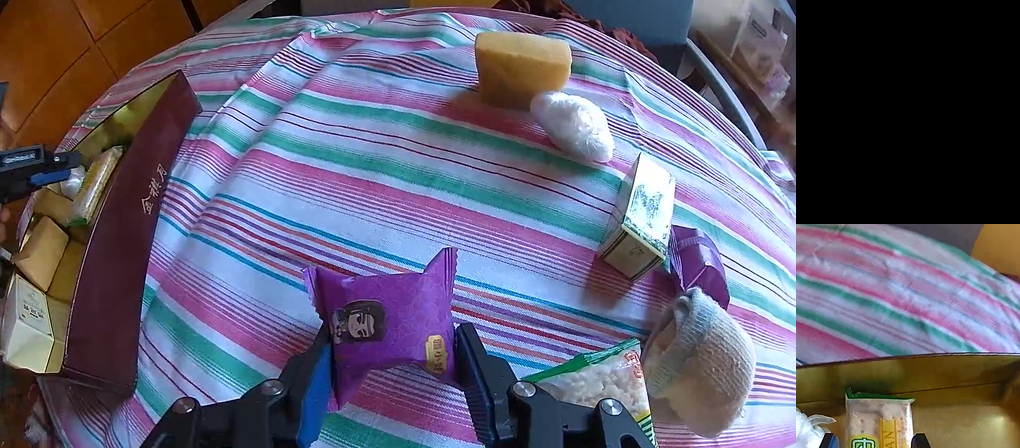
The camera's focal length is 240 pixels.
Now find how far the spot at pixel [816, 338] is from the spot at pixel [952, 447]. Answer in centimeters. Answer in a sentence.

distance from the spot at pixel [952, 447] to the spot at pixel [816, 338] is roughly 16.0 centimetres

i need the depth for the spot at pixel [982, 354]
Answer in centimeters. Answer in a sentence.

From the viewpoint of this photo, the spot at pixel [982, 354] is 18.0 centimetres away.

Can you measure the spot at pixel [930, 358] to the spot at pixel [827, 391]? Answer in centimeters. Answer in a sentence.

The distance separating the spot at pixel [930, 358] and the spot at pixel [827, 391] is roughly 7.9 centimetres.

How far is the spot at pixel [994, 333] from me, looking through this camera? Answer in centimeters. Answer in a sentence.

The camera is separated from the spot at pixel [994, 333] by 28.2 centimetres.

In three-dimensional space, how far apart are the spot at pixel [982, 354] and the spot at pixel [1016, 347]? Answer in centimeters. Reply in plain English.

Straight-line distance, the spot at pixel [982, 354] to the spot at pixel [1016, 347]: 12.9 centimetres.

